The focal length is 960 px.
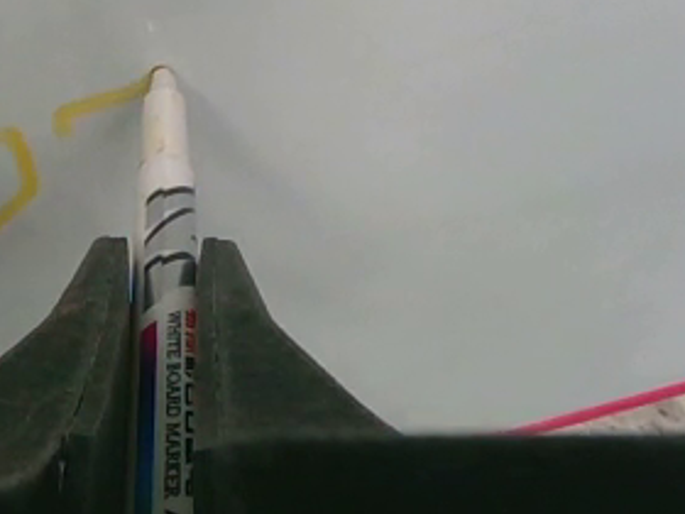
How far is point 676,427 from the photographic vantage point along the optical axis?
355mm

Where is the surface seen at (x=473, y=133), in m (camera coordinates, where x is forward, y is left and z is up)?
(0.217, -0.029, 0.028)

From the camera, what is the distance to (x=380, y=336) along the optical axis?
263 millimetres

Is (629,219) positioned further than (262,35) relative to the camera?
Yes

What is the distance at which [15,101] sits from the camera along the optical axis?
174mm

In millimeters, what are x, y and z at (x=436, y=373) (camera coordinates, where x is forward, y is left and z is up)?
(284, -26, -32)

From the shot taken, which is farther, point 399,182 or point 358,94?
point 399,182

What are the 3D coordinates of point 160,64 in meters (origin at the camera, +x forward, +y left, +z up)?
(0.179, 0.035, 0.037)

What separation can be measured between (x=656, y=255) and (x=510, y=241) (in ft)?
0.162

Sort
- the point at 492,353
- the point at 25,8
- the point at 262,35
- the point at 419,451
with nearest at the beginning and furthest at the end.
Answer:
the point at 419,451, the point at 25,8, the point at 262,35, the point at 492,353

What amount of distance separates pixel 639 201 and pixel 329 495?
0.233 metres

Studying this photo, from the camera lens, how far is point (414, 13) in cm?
18.8

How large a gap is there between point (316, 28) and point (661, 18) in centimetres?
7.8

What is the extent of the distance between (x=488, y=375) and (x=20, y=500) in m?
0.257

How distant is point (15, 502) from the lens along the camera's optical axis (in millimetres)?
43

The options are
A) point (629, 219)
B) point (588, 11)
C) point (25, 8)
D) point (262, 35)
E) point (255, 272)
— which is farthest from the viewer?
point (629, 219)

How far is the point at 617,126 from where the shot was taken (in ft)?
0.755

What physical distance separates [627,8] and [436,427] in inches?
5.82

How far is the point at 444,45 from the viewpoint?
0.196 m

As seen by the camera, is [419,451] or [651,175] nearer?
[419,451]

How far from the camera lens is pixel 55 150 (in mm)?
185

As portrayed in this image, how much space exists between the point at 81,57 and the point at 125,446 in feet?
0.378

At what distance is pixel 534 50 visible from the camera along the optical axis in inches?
8.07
